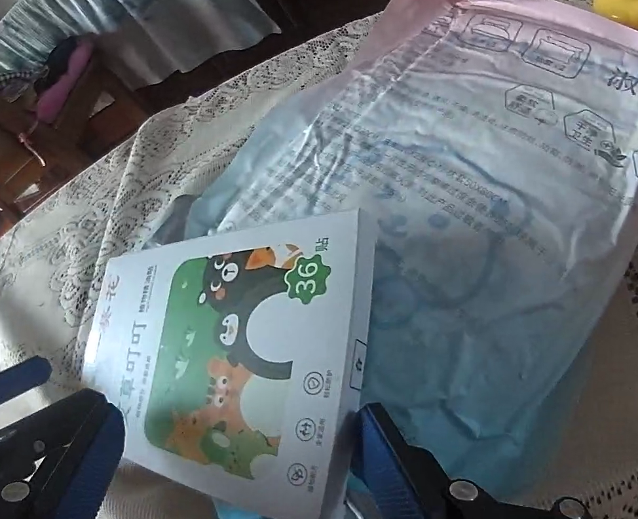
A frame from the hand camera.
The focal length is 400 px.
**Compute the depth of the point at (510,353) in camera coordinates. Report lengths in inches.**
~4.7 in

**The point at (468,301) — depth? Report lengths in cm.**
~12.9 cm

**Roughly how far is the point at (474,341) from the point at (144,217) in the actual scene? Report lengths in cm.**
~24.2 cm

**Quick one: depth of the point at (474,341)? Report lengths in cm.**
~12.2 cm

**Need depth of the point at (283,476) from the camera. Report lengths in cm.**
~10.7 cm

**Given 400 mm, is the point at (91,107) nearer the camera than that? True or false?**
false

